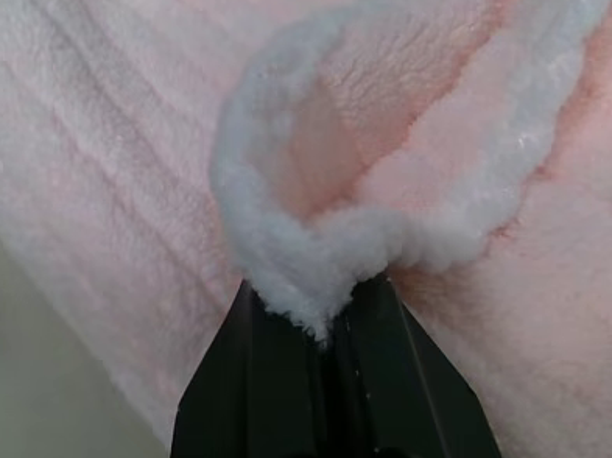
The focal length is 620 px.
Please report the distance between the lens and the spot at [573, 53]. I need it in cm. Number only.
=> 10.2
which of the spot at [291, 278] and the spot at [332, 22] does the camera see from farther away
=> spot at [332, 22]
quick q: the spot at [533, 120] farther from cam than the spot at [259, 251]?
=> Yes
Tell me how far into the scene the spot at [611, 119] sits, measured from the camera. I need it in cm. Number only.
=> 10.2
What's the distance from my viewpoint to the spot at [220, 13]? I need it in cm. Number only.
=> 12.9
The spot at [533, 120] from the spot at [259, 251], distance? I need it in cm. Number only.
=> 5.2
